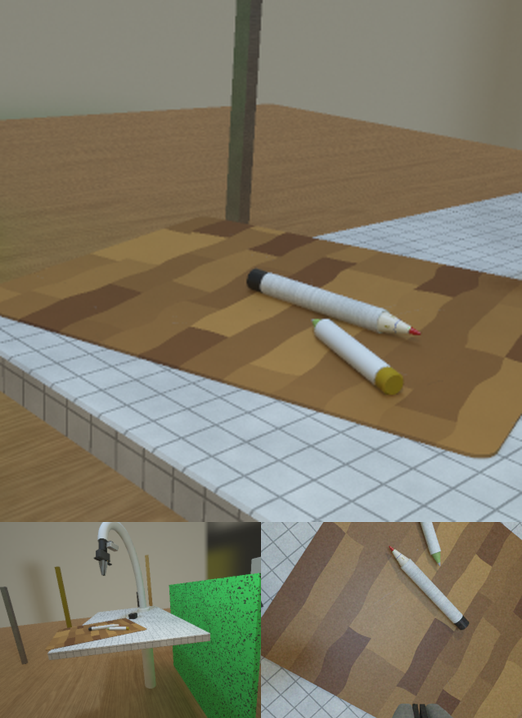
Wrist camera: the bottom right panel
How far does the marker at (x=430, y=590) sit from pixel (x=416, y=594)?

Roughly 0.9 inches

Check: the marker at (x=430, y=590) nearer than 30 inches to camera? (Y/N)

Y

What is the depth value of pixel (x=358, y=573)?

Roughly 14.3 inches

Length of the straight line joining pixel (x=358, y=573) and pixel (x=398, y=571)?

Roughly 2.0 inches

Can you tell how far pixel (x=336, y=583) is from the camera?

Roughly 14.1 inches

